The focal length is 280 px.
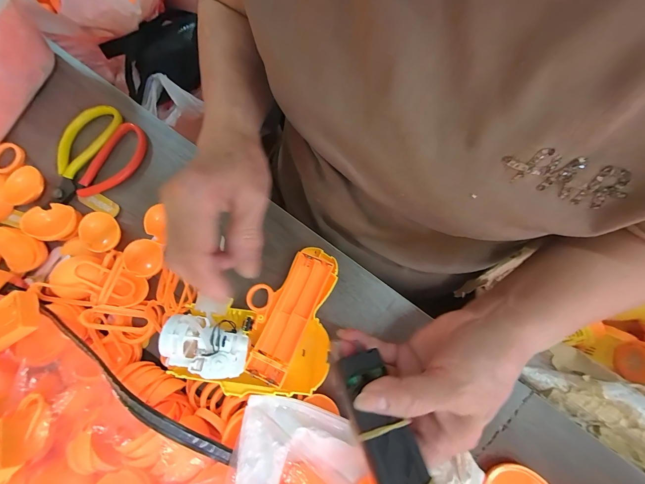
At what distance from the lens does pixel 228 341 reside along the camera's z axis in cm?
22.9

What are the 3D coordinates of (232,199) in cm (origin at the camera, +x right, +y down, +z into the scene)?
(-5.9, -2.8, 18.4)

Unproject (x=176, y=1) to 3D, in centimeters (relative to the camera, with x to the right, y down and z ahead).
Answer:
(-32.2, -53.2, 61.5)

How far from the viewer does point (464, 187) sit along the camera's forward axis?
0.537 feet

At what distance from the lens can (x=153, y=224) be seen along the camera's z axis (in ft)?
0.90

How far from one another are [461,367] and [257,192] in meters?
0.17

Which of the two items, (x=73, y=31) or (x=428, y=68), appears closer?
(x=428, y=68)

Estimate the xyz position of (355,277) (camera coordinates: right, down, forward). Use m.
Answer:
(0.033, 0.036, 0.277)

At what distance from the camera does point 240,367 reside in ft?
0.75

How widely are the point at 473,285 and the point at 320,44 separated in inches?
10.57

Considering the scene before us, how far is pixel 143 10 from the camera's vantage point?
503 mm

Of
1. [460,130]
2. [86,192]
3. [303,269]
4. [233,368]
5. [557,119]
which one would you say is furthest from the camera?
[86,192]

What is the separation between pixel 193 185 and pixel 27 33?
313mm

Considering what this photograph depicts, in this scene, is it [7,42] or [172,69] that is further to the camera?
[172,69]

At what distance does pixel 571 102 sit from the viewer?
121 mm

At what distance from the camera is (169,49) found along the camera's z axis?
20.71 inches

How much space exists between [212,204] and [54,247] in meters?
0.25

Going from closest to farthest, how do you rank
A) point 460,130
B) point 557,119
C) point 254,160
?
point 557,119, point 460,130, point 254,160

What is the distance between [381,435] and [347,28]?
0.752 ft

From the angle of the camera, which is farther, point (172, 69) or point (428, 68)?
point (172, 69)

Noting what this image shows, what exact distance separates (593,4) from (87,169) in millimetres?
402

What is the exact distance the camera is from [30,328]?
0.710 ft

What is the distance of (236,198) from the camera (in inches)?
7.20
